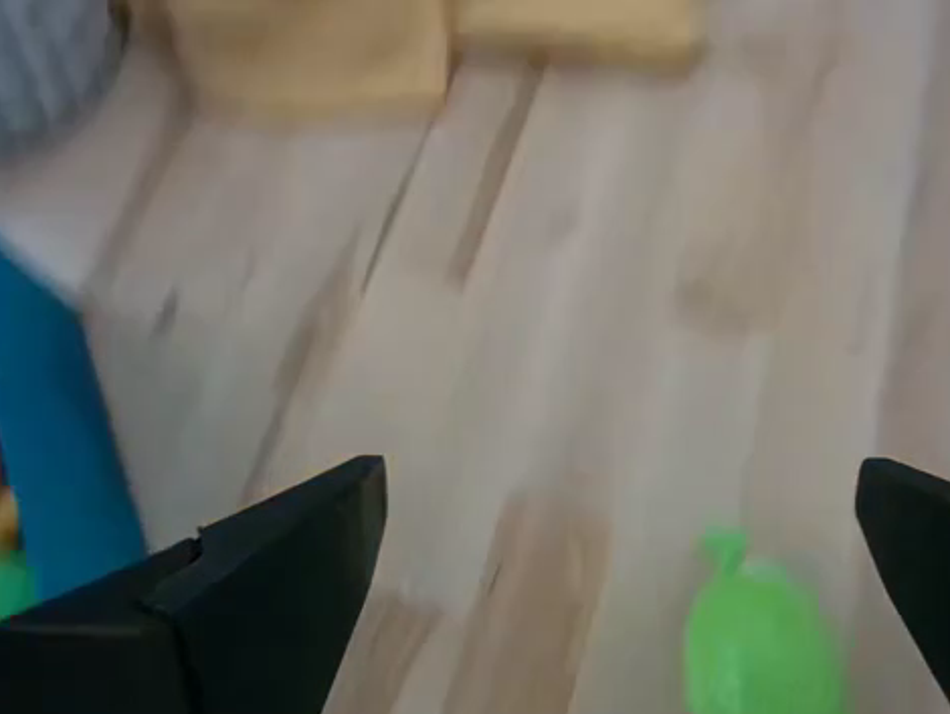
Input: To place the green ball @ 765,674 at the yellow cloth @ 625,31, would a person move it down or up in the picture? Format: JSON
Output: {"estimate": "up"}
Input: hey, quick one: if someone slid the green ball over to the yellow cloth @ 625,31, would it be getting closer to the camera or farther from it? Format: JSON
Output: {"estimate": "farther"}
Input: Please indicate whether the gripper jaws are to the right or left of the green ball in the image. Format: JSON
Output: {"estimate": "left"}
